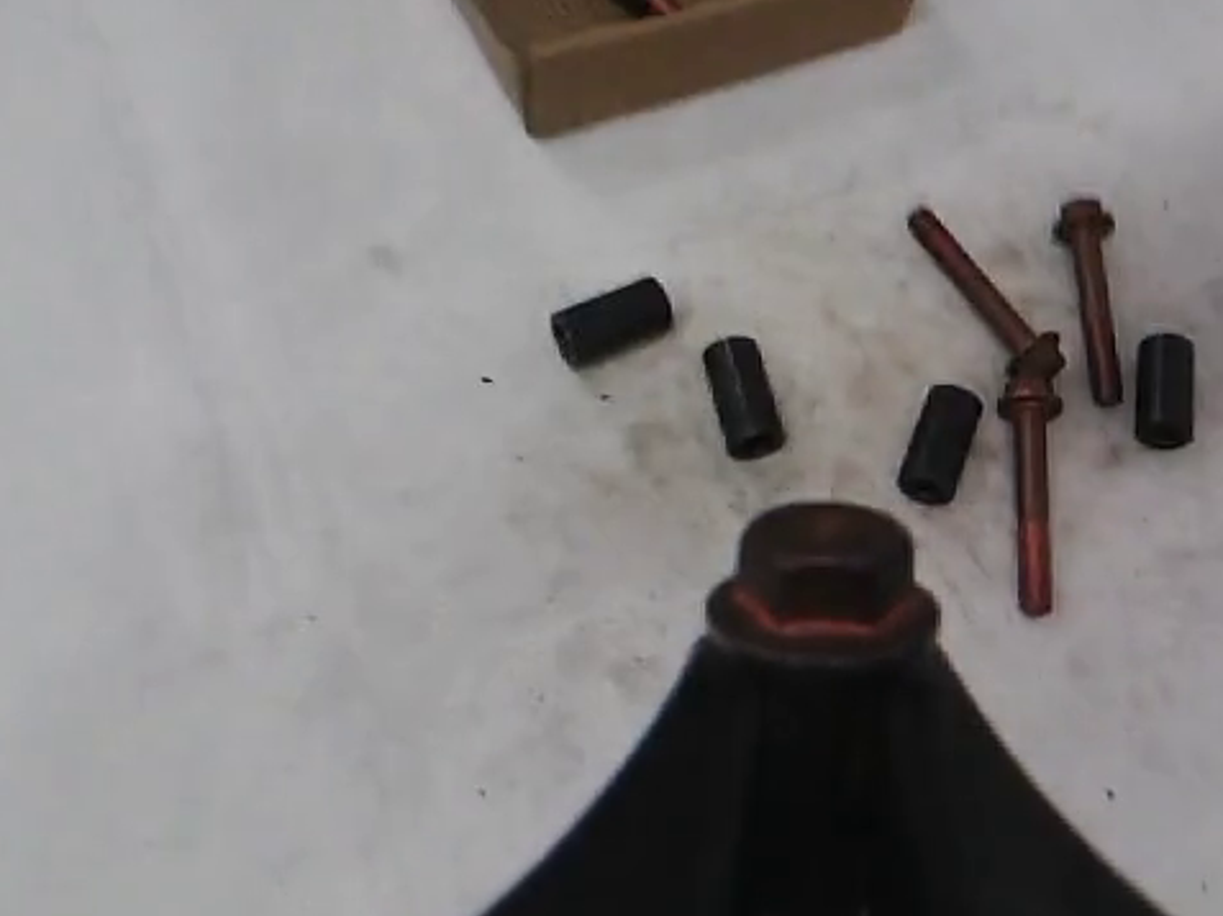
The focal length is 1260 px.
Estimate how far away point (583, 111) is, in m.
0.428
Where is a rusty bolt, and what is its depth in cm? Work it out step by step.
Location: (826, 591)
Endpoints: (724, 583), (914, 583)
Size in the image = 914 - 724 = 190 px
True size ≈ 1.7 cm
Depth = focal length * true size / size in the image = 1260 * 1.7 / 190 = 11.3 cm
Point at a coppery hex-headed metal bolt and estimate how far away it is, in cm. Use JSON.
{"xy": [1083, 227], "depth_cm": 44.9}
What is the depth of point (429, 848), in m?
0.310
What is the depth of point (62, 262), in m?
0.385
